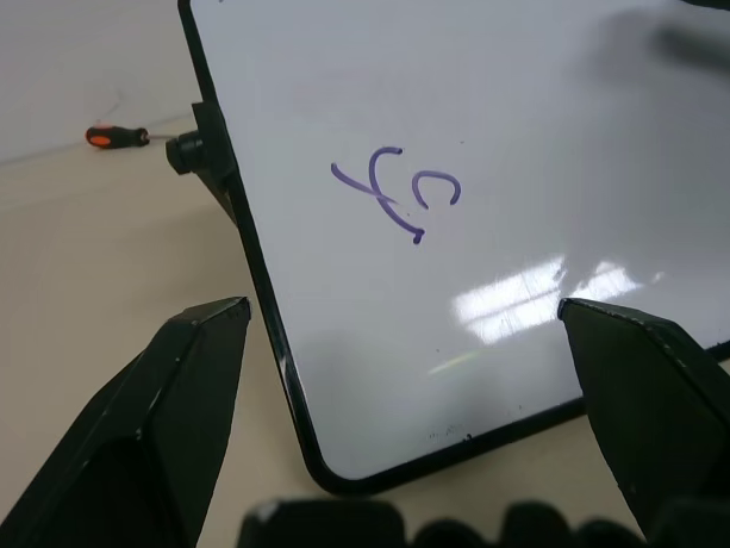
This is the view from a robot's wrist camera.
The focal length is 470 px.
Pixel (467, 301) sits 5.7 inches from the camera.
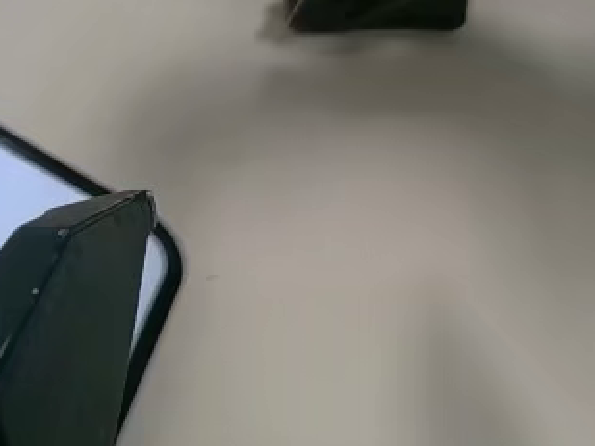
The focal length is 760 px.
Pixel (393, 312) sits 6.9 inches from the camera.
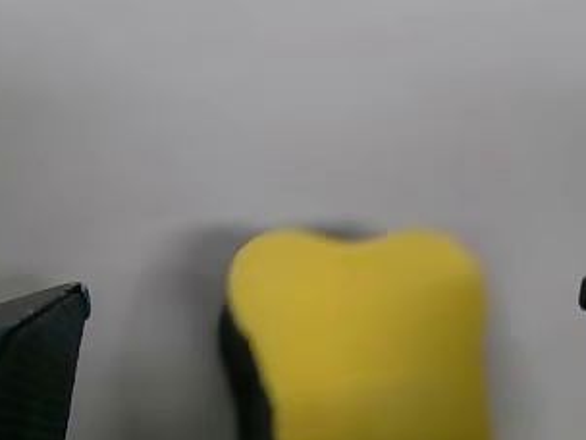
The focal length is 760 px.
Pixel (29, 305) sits 3.4 inches from the camera.
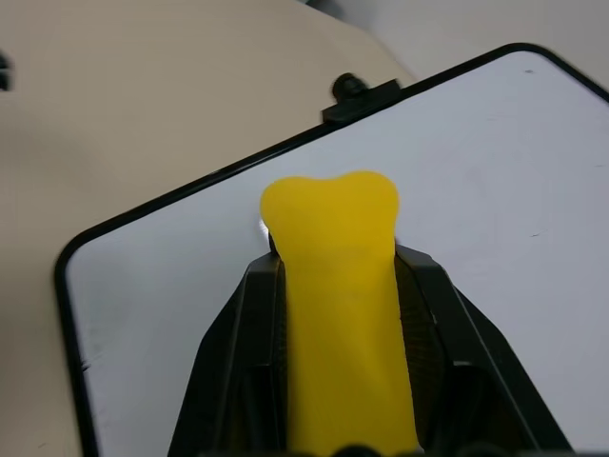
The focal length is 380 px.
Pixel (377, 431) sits 2.9 inches from the camera.
